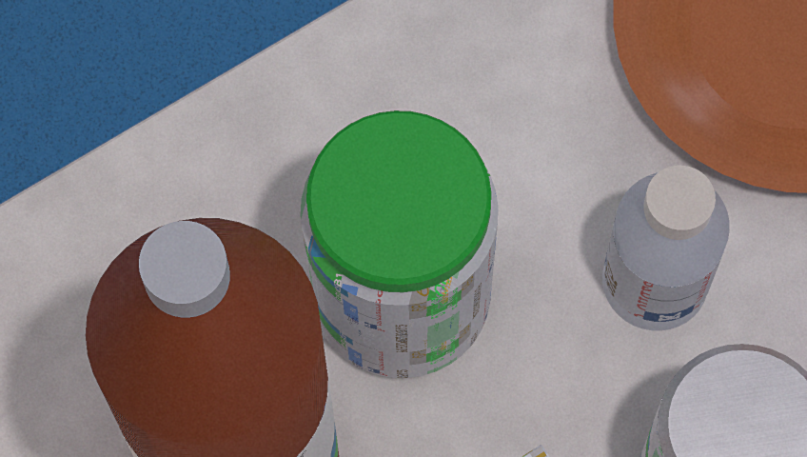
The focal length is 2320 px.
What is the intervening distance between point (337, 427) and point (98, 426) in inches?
4.44

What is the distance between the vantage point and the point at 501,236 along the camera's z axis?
3.695ft

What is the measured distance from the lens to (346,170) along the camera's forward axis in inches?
38.86

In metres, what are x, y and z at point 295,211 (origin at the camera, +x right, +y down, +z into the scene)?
(-0.053, -0.008, 1.131)

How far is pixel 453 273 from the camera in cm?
98.3

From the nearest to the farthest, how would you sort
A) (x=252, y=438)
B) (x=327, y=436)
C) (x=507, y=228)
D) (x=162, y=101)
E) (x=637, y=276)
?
(x=252, y=438), (x=327, y=436), (x=637, y=276), (x=507, y=228), (x=162, y=101)

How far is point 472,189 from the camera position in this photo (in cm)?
98.4

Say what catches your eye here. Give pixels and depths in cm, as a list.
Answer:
- bottle (211, 346): 82.2 cm

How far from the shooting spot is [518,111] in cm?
114.8

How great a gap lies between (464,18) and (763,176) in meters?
0.170

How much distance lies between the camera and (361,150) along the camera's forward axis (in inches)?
38.97

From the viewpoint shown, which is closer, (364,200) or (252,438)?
(252,438)

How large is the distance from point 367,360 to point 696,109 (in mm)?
207

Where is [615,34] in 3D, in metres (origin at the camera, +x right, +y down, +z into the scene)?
(0.104, -0.095, 1.139)

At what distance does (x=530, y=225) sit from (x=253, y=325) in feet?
1.055

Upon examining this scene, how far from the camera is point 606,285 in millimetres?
1104

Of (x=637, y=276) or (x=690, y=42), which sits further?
(x=690, y=42)

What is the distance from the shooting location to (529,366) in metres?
1.105
